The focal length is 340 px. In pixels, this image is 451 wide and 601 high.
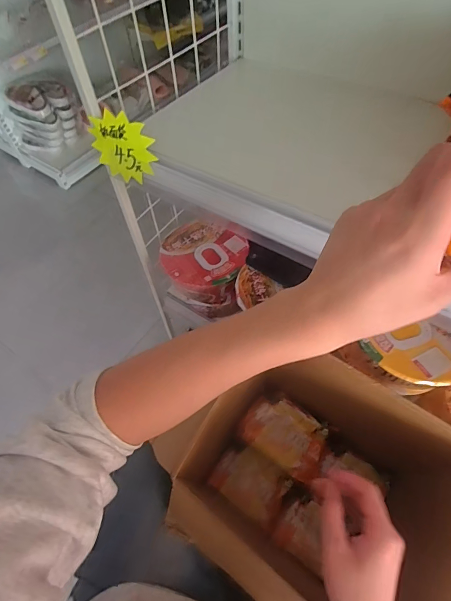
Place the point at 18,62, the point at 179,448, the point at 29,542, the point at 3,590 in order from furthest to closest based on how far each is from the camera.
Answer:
the point at 18,62 → the point at 179,448 → the point at 29,542 → the point at 3,590

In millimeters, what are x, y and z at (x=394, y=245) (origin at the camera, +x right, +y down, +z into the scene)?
(93, -30, 186)

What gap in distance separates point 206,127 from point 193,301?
0.332 metres

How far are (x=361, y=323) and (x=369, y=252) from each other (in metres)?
0.048

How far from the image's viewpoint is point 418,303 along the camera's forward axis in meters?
0.205

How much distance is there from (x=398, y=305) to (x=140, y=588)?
1.454 feet

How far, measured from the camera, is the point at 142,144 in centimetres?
40.9

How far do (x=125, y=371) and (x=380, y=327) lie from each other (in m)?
0.192

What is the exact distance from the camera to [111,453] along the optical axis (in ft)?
0.828

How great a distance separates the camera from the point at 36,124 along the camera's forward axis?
5.232 ft

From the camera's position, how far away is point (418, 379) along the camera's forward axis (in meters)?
0.413

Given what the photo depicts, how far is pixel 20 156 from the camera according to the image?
188.4 centimetres

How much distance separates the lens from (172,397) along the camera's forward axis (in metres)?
0.264

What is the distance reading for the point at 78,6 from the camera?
1.692 m

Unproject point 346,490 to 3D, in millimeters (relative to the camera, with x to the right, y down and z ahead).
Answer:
(119, 187, 332)

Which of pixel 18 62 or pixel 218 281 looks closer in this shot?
pixel 218 281

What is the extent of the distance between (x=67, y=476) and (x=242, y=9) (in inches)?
26.62

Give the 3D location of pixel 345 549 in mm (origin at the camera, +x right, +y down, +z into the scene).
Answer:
(106, 219, 298)

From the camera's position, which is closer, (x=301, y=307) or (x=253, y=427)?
(x=301, y=307)

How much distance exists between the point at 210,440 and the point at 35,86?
1.798m

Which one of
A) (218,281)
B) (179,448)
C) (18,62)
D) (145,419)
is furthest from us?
(18,62)

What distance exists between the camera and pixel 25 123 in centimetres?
158.2
